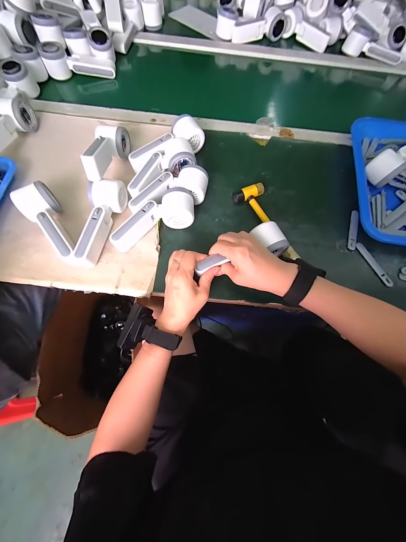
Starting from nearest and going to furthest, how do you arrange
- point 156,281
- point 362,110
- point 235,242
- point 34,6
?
point 235,242
point 156,281
point 34,6
point 362,110

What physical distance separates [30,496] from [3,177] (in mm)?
1191

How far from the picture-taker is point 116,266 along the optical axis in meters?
0.364

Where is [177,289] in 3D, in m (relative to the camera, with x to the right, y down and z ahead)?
(-0.038, 0.027, 0.299)

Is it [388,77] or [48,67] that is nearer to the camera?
[48,67]

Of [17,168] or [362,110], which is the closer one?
[17,168]

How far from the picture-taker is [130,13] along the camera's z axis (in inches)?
23.52

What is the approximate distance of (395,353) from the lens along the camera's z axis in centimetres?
24.5

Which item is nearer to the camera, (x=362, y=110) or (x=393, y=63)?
(x=393, y=63)

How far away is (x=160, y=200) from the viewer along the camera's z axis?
37.5cm

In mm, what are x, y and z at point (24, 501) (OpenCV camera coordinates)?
(-705, 908, 798)

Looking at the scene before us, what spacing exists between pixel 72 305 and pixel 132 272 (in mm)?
589

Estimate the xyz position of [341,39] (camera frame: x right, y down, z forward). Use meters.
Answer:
(0.448, -0.747, 0.652)

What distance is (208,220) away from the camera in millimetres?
410

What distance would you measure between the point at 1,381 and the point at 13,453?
71.3 centimetres

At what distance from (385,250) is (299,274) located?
252 millimetres

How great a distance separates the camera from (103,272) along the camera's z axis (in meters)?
0.359

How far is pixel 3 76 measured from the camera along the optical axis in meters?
0.473

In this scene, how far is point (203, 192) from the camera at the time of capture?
0.389m

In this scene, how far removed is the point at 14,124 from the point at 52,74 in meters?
0.230

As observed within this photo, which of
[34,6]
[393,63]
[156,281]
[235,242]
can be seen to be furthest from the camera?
[393,63]

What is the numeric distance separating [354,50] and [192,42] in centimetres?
50.7

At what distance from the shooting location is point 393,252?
39.4cm
